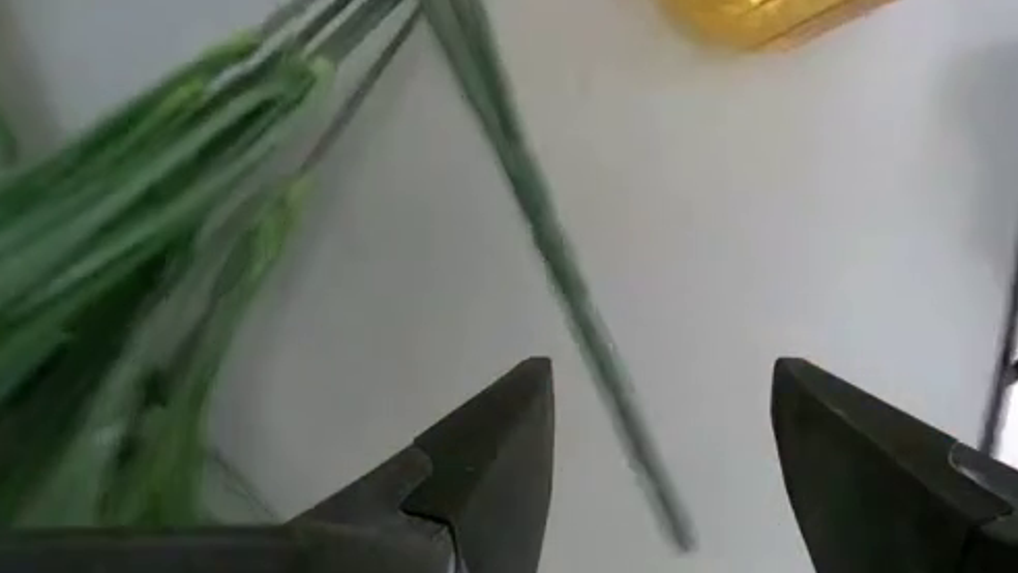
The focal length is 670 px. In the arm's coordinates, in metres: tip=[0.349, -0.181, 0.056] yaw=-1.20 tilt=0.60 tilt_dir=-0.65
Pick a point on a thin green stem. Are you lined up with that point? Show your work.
Thin green stem: pixel (536, 230)
Going straight down, the gripper lands at: (523, 346)
Offset right in the picture: about 0.003 m
Offset up in the picture: about 0.027 m
Picture right, in the arm's axes = (cos(yaw), sin(yaw)) = (cos(-1.20), sin(-1.20)) = (0.362, -0.932)
Picture up, in the arm's axes = (-sin(yaw), cos(yaw)) = (0.932, 0.362)
Move = offset right * picture right + offset up * picture up = 0.003 * (0.362, -0.932) + 0.027 * (0.932, 0.362) = (0.026, 0.007) m
Target = tip + move = (0.349, -0.181) + (0.026, 0.007) = (0.375, -0.174) m
Length of the move = sqrt(0.026^2 + 0.007^2) = 0.027 m
Lined up (within 0.02 m)? 0.027 >= 0.02, so no
